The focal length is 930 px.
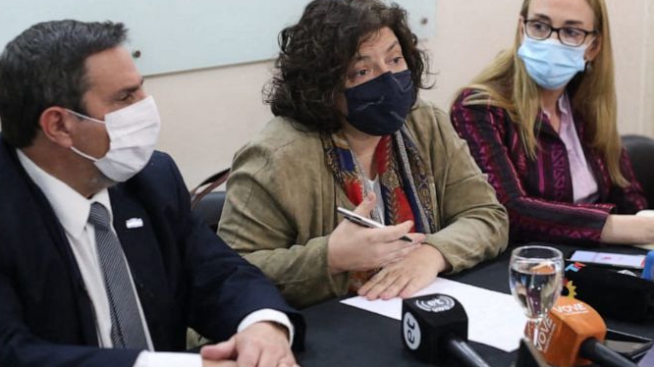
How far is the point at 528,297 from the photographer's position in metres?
1.44

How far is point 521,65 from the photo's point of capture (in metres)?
2.70

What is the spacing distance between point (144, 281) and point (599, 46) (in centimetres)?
162

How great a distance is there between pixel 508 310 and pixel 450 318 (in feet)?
0.90

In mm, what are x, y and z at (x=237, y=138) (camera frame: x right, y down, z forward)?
(-354, -176, 3696)

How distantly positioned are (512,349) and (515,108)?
123 cm

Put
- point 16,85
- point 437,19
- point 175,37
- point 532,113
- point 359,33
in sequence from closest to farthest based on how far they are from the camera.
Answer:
point 16,85, point 359,33, point 532,113, point 175,37, point 437,19

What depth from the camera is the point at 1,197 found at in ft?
5.24

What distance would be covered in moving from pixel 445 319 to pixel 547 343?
0.57 ft

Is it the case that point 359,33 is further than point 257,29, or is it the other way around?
point 257,29

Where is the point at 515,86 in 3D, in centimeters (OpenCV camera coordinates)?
(55, -28, 270)

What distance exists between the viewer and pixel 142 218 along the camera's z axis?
1.82m

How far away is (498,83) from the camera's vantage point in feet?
9.09

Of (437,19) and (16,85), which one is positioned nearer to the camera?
(16,85)

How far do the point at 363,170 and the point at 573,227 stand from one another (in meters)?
0.57

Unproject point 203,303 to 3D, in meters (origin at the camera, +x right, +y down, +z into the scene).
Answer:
(-0.24, 0.24, 1.85)

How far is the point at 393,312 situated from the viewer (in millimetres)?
1810

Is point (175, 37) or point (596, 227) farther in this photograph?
point (175, 37)

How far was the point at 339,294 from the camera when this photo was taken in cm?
202

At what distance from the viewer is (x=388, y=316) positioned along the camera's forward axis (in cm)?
179

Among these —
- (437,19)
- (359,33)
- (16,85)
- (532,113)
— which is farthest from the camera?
(437,19)

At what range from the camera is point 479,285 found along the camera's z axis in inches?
78.8

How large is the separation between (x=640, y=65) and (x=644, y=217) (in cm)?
300
